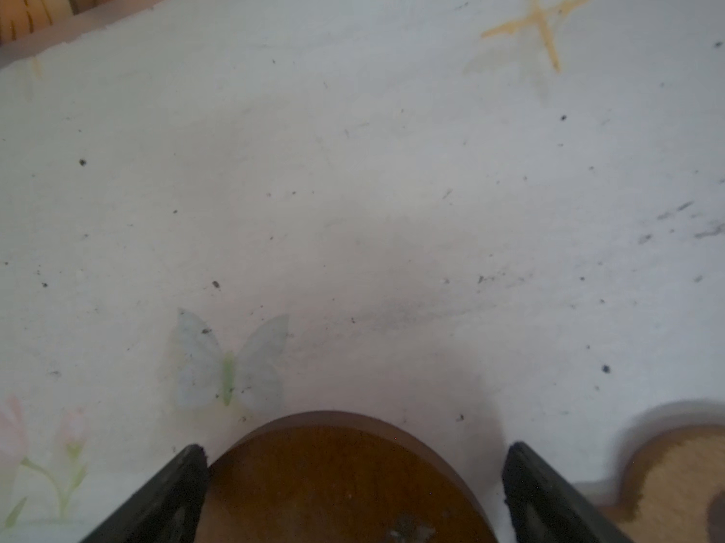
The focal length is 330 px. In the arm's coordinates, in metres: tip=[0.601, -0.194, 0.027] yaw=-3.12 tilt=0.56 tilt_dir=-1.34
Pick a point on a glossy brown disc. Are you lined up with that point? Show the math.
Glossy brown disc: at (342, 502)
Spot straight below the gripper: (355, 468)
Offset right in the image ~ -0.004 m
Offset up in the image ~ -0.008 m
Image right, in the arm's axes = (cos(yaw), sin(yaw)) = (cos(-3.12), sin(-3.12)) = (-1.000, -0.022)
Image up, in the arm's axes = (-sin(yaw), cos(yaw)) = (0.022, -1.000)
Move = offset right * image right + offset up * image up = -0.004 * (-1.000, -0.022) + (-0.008) * (0.022, -1.000) = (0.004, 0.008) m
New position = tip + move = (0.601, -0.194) + (0.004, 0.008) = (0.605, -0.186) m
Length of the move = sqrt(0.004**2 + 0.008**2) = 0.009 m
Lined up (within 0.02 m)? 0.009 < 0.02, so yes
